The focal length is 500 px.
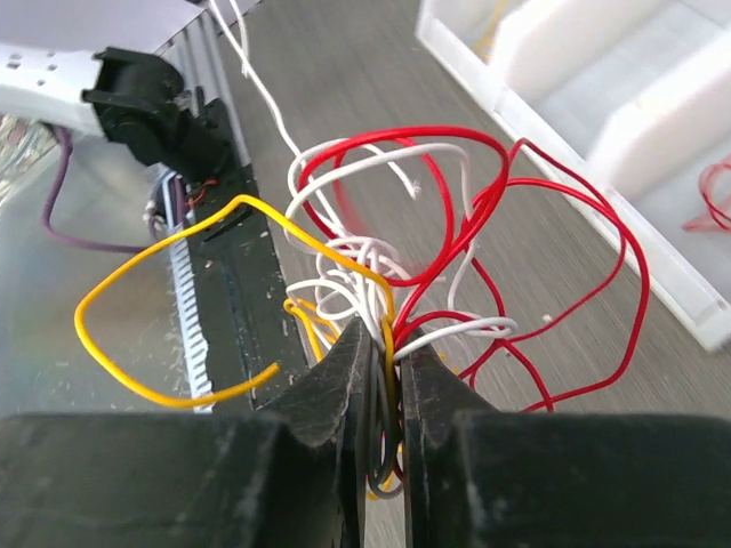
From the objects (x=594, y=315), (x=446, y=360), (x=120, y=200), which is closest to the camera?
(x=594, y=315)

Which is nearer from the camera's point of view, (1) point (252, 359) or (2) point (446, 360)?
(2) point (446, 360)

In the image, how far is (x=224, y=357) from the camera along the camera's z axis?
1.545ft

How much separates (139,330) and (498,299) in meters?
0.397

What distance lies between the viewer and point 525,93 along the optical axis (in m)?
0.383

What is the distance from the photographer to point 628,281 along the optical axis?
1.047 feet

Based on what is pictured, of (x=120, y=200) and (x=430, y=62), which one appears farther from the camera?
(x=120, y=200)

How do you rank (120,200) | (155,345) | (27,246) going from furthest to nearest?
(27,246)
(120,200)
(155,345)

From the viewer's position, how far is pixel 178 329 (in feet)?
1.701

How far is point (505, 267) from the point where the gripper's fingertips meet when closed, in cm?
24.0

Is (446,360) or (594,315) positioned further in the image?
(446,360)

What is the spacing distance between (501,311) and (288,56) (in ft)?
1.417

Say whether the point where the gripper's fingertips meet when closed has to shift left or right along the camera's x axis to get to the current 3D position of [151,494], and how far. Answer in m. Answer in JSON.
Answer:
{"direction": "left", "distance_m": 0.020}

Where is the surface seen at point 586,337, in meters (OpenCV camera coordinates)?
(0.148, 0.042, 0.320)

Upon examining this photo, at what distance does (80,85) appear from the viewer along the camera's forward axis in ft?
1.486

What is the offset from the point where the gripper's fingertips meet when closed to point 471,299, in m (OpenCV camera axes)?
(0.074, 0.002, 0.222)

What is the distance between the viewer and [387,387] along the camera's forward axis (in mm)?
113

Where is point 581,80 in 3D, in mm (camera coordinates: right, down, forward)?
(176, -157, 389)

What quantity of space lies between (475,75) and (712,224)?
20.5cm

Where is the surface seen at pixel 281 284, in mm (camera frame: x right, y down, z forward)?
(-78, 10, 473)

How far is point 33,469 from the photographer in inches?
1.30

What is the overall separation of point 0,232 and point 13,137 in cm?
15.0

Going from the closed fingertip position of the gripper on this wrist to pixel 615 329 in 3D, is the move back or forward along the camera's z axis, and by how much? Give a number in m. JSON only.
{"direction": "forward", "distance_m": 0.164}

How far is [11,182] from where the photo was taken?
2.806 ft

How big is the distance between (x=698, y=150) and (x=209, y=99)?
1.841ft

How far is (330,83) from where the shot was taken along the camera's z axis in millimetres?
546

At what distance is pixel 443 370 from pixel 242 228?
45.5cm
